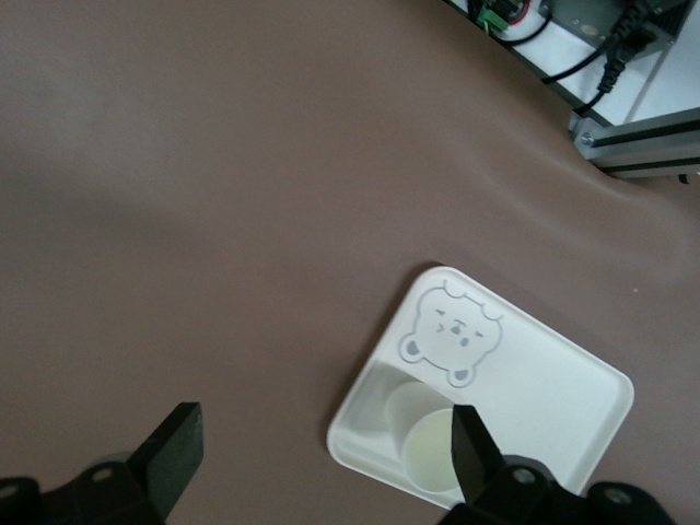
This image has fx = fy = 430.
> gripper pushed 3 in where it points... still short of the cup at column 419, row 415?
yes
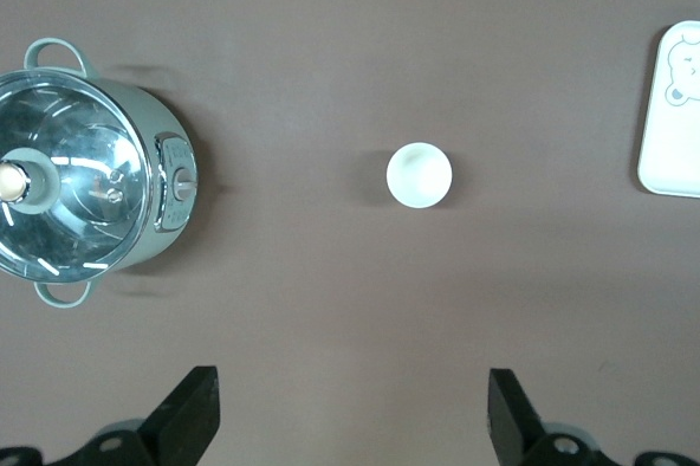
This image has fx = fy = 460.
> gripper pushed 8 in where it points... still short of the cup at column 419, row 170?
yes
